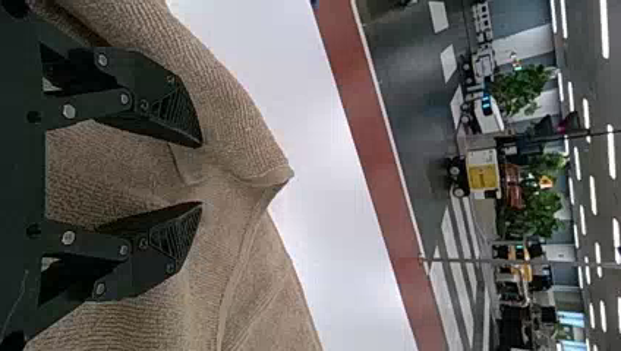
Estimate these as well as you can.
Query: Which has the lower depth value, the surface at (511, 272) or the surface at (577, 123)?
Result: The surface at (577, 123).
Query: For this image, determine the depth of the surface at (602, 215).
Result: 8.21 meters.
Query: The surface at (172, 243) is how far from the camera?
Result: 0.16 meters.
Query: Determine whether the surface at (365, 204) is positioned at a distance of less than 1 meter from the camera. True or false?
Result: True.
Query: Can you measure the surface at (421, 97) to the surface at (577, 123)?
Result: 3.07 meters.
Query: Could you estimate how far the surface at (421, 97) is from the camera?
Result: 4.30 meters.
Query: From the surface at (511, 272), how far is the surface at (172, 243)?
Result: 8.50 meters.
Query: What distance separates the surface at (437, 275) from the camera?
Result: 3.77 meters.
